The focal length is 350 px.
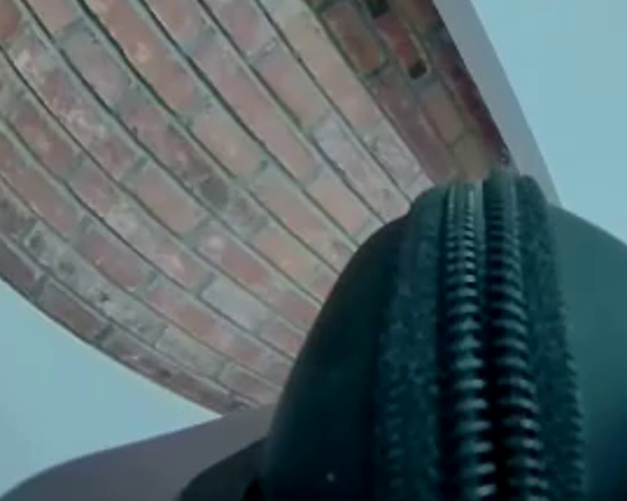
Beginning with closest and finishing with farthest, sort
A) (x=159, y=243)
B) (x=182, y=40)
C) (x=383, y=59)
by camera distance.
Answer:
1. (x=182, y=40)
2. (x=383, y=59)
3. (x=159, y=243)

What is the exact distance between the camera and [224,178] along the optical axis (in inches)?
20.65

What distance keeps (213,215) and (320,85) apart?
0.241 m

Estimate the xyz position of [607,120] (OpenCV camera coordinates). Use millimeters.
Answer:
(488, -231, 434)

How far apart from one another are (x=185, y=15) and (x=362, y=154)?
31.5 cm

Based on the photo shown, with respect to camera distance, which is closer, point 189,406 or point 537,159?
point 537,159

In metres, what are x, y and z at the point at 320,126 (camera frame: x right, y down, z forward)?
(0.003, -0.179, 0.517)

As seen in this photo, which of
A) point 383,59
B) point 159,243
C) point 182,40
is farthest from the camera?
point 159,243

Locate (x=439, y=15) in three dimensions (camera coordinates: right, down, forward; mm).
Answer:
(168, -373, 462)

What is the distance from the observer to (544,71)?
0.382 meters

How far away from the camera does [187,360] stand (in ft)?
2.071

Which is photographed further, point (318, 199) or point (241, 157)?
point (318, 199)

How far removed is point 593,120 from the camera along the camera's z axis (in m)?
0.429

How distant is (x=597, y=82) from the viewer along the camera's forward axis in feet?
1.312

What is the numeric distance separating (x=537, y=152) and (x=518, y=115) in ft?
0.235

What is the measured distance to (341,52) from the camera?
0.474m

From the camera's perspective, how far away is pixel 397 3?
450mm

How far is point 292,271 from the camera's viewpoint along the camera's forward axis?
604 mm

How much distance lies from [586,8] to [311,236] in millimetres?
570

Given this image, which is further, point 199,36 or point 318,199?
point 318,199

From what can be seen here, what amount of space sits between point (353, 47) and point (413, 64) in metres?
0.100

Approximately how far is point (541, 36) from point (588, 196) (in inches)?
12.46

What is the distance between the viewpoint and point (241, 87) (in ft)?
1.567
